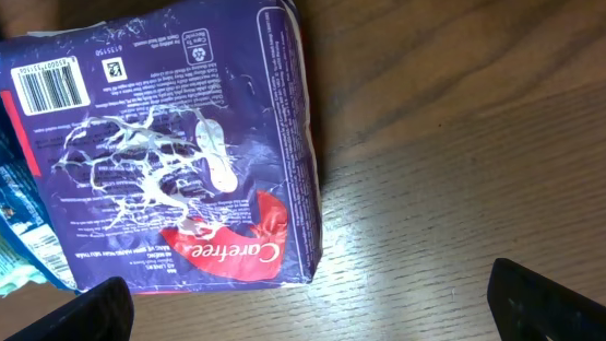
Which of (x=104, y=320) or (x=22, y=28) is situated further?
(x=22, y=28)

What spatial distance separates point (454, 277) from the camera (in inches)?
8.10

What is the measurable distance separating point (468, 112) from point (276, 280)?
0.397 ft

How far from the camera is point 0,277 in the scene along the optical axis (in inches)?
8.86

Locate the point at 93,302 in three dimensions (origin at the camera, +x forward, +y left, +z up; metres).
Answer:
(0.073, 0.044, -0.028)

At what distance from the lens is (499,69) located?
165mm

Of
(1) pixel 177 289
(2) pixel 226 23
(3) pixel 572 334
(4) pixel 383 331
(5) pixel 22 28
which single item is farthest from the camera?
(4) pixel 383 331

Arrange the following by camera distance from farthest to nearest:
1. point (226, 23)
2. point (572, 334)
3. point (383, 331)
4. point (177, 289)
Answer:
point (383, 331) → point (177, 289) → point (226, 23) → point (572, 334)

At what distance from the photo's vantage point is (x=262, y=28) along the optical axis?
0.123 metres

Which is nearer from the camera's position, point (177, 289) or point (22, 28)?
point (177, 289)

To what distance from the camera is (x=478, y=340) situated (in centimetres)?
21.8

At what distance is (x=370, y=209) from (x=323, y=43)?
0.300ft

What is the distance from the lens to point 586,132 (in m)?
0.169

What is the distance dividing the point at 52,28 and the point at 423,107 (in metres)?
0.198

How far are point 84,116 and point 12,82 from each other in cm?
3.4

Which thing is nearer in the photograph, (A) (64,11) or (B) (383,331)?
(A) (64,11)

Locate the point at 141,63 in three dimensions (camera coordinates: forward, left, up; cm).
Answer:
(12.8, 5.9, 3.9)

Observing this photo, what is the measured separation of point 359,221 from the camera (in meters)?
0.201

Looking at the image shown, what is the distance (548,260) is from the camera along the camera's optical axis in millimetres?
194

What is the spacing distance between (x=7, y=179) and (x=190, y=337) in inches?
6.00

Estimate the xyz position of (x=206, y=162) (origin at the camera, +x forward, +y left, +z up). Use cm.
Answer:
(13.6, 3.7, 0.3)

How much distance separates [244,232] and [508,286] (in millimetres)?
96

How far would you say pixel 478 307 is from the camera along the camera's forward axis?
0.211 meters
